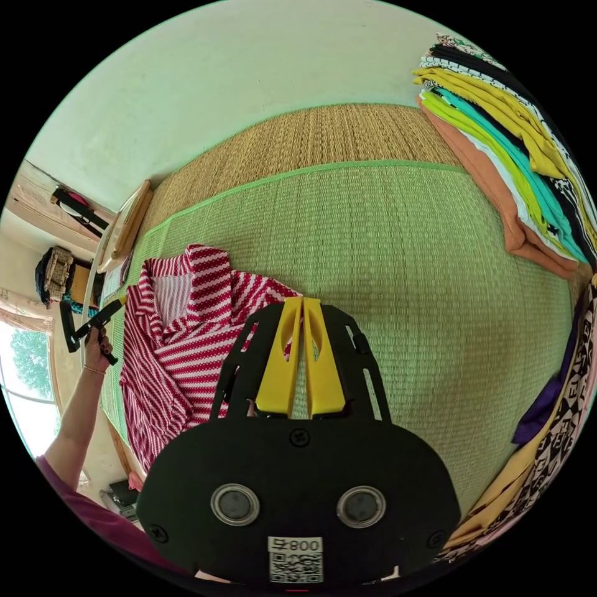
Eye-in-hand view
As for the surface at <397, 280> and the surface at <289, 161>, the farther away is the surface at <289, 161>.
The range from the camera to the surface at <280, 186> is 9.3 inches.
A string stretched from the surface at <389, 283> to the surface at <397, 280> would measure 0.4 inches.
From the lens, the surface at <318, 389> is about 2.6 inches away.
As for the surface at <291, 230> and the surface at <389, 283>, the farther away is the surface at <291, 230>.
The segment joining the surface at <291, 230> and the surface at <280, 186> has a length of 3.6 inches.
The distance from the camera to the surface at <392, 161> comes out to 7.3 inches.
